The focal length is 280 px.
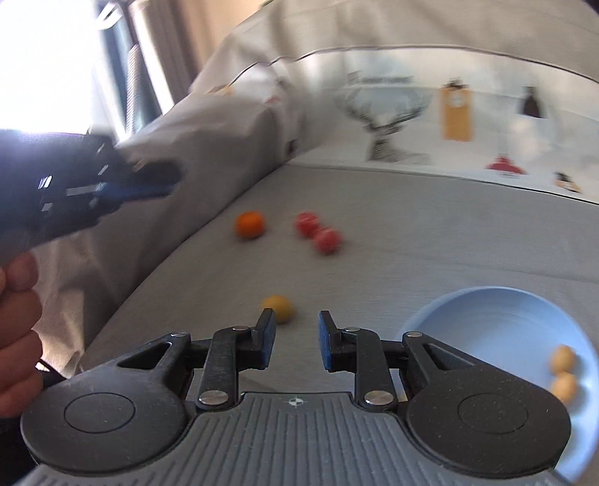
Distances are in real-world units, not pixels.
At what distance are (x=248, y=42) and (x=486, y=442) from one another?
774 millimetres

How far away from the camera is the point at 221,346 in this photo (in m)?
0.09

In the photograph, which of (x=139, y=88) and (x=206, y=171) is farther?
(x=139, y=88)

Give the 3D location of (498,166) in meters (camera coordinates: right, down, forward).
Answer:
(0.379, -0.157, 0.408)

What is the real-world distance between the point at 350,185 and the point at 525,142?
0.38 m

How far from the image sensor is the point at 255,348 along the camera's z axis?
0.323 ft

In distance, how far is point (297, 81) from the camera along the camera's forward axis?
0.55m

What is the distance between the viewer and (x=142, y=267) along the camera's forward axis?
30.7 cm

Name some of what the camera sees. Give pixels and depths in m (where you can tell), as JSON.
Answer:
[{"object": "armrest", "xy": [195, 161], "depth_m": 0.355}, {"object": "orange", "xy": [251, 222], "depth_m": 0.372}, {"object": "yellow fruit", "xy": [278, 307]}, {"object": "plate", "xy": [497, 314], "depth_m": 0.204}]

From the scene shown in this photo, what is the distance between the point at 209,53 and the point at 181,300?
0.94m

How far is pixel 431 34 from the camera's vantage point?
385mm

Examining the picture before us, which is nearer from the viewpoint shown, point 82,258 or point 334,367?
point 334,367

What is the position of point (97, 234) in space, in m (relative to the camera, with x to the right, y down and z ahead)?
(-0.210, -0.017, 0.243)

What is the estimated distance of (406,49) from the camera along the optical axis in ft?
1.40

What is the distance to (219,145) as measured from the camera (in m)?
0.38

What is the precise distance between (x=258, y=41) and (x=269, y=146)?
12.86 inches

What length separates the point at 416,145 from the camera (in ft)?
1.62

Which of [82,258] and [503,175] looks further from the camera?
[503,175]
